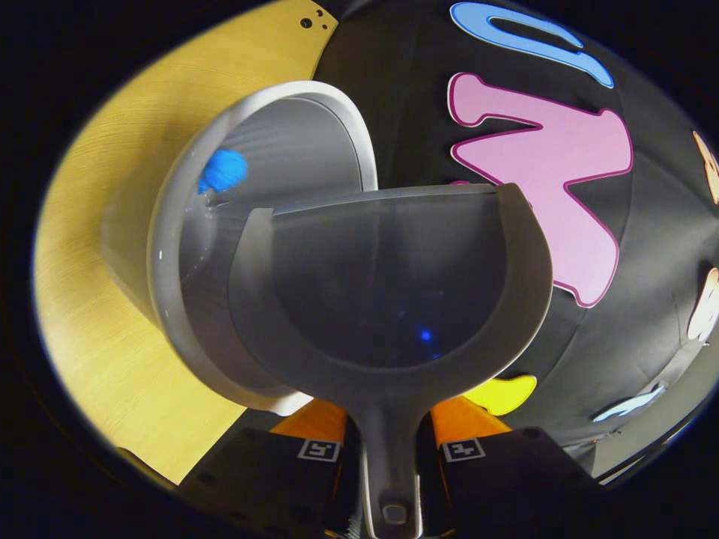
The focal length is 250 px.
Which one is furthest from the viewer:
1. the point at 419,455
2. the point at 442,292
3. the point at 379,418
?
the point at 442,292

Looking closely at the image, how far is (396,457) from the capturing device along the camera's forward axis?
0.070m

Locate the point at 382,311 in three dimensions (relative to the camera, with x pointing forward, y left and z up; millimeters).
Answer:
(147, -14, -30)

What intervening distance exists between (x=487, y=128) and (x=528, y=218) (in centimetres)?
24.6

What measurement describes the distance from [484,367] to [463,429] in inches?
1.69

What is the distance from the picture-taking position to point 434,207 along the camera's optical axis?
0.523 ft

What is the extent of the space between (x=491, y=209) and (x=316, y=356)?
16.8 centimetres

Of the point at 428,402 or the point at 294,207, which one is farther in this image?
the point at 294,207

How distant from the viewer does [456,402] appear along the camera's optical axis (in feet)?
0.312

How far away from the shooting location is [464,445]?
5.6cm

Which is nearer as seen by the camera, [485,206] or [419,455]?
[419,455]

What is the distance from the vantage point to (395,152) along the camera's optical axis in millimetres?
344

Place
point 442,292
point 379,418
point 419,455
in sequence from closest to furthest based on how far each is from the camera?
point 419,455 → point 379,418 → point 442,292

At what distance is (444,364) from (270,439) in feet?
0.339

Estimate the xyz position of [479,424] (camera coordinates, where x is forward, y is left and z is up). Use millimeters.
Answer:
(72, -49, -76)

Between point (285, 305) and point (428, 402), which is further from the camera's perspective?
point (285, 305)

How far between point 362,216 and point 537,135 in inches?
12.25

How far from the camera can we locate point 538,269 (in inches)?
4.47

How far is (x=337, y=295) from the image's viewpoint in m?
0.156

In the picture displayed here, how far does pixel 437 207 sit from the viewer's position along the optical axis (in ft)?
0.521

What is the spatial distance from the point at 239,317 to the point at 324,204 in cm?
11.0

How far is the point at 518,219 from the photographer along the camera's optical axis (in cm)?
13.7

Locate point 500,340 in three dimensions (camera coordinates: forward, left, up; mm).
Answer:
(111, -78, -45)
